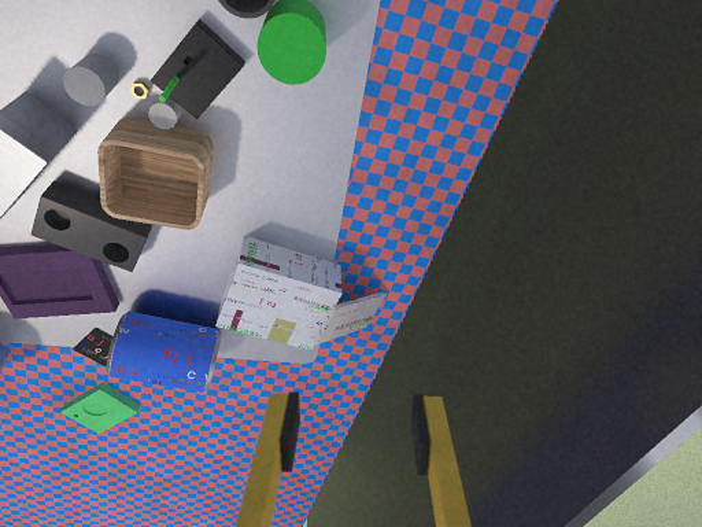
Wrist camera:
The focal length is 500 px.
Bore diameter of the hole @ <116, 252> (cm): 2.5
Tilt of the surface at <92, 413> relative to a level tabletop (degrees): 7
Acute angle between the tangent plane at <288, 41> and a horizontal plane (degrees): 0
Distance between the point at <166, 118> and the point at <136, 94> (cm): 3.4
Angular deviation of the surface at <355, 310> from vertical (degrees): 53
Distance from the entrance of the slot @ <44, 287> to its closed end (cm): 0.7
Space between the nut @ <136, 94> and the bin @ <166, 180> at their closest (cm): 2.1
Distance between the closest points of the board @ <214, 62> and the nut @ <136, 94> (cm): 1.0
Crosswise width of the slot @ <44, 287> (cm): 4.4
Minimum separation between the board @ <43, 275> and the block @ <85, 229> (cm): 0.6
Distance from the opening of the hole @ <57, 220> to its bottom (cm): 1.2
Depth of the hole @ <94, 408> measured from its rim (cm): 0.3
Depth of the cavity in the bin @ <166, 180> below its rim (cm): 4.3
